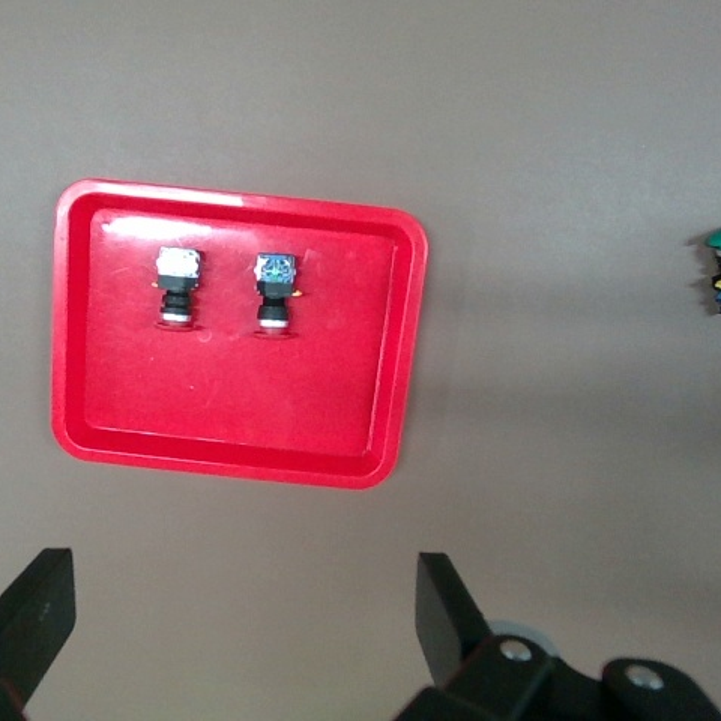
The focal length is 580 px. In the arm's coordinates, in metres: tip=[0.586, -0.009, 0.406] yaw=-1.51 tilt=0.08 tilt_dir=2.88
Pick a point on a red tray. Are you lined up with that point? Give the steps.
Red tray: pixel (220, 398)
Going straight down, the gripper lands at: (283, 360)
Offset right in the picture ≈ -0.063 m
Offset up in the picture ≈ -0.038 m
Picture right, in the arm's axes = (cos(yaw), sin(yaw)) = (cos(-1.51), sin(-1.51)) = (0.061, -0.998)
Picture up, in the arm's axes = (-sin(yaw), cos(yaw)) = (0.998, 0.061)
Move = offset right * picture right + offset up * picture up = -0.063 * (0.061, -0.998) + (-0.038) * (0.998, 0.061) = (-0.042, 0.061) m
Goal = tip + move = (0.586, -0.009) + (-0.042, 0.061) = (0.544, 0.052) m
Length of the move = sqrt((-0.042)^2 + 0.061^2) = 0.074 m
Lined up (within 0.02 m)? 0.074 >= 0.02, so no
